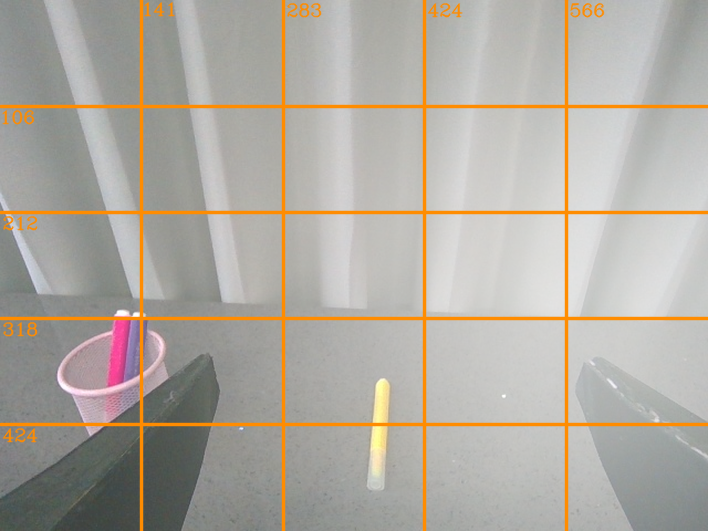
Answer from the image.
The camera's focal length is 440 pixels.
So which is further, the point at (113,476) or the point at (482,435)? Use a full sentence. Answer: Of the point at (113,476) and the point at (482,435), the one with the larger depth is the point at (482,435).
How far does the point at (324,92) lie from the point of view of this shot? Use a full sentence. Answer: The camera sees the point at (324,92) at a depth of 52.3cm.
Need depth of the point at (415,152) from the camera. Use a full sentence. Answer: From the lens, the point at (415,152) is about 57.6cm away.
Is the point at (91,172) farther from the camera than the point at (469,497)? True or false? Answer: True
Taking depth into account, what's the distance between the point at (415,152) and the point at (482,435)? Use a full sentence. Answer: The real-world distance between the point at (415,152) and the point at (482,435) is approximately 35.2cm.
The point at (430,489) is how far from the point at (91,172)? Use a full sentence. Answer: The vector from the point at (91,172) to the point at (430,489) has a length of 59.9cm.
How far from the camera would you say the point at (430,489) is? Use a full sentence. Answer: In camera coordinates, the point at (430,489) has a depth of 38.8cm.
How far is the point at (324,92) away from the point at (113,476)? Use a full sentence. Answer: As the crow flies, the point at (324,92) to the point at (113,476) is 51.9cm.
